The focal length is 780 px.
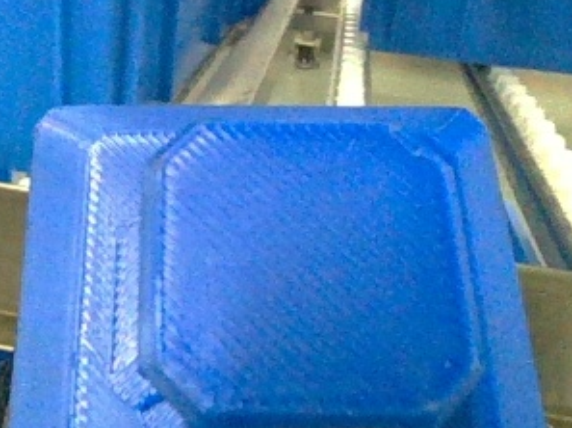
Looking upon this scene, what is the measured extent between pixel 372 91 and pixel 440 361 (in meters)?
0.72

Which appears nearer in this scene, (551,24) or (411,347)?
(411,347)

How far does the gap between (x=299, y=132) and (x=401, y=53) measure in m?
0.77

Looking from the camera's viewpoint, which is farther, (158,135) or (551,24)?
(551,24)

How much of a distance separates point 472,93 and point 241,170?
0.75 metres

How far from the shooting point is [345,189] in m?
0.06

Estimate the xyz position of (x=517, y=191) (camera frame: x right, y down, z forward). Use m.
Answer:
(0.157, -0.016, 0.565)

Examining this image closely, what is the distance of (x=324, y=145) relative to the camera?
65 millimetres

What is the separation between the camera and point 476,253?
0.07 meters

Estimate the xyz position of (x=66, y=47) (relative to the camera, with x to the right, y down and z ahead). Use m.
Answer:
(-0.113, -0.086, 0.389)

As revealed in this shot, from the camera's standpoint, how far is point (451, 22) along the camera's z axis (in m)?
0.78

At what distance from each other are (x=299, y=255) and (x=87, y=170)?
2.0 cm

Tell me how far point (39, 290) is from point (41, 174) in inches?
0.41

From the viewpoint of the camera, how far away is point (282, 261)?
0.06 metres

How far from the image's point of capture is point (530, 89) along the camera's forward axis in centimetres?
81.4

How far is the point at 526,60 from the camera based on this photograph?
2.595 ft

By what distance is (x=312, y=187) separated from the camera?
0.06 meters

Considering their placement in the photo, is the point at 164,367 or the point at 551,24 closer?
the point at 164,367

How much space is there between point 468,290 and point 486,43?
2.516 feet

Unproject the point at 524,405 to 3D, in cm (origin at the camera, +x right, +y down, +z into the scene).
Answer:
(1.9, 1.6, 6.8)

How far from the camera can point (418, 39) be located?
796 millimetres
